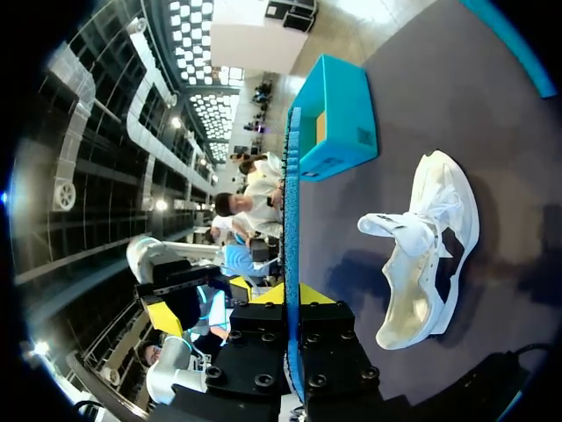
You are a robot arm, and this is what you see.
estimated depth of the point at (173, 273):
19.9 cm
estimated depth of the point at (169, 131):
552.1 cm
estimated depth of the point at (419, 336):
16.2 cm
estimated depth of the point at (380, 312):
33.8 cm
